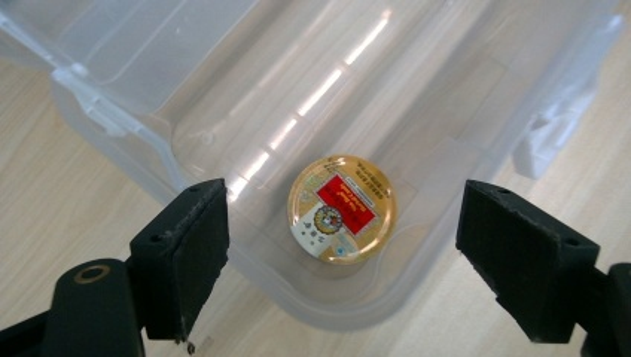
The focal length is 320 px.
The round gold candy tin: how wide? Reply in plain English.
The round gold candy tin measures 6.8 cm across.
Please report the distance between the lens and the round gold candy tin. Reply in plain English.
From where the picture was taken, the round gold candy tin is about 20.6 cm away.
